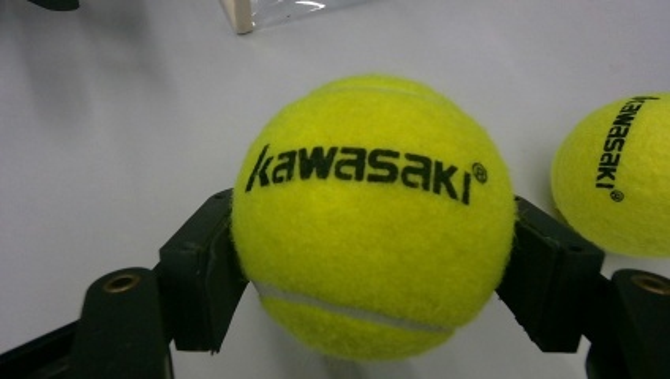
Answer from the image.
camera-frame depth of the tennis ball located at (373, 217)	58 mm
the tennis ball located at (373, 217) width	55 mm
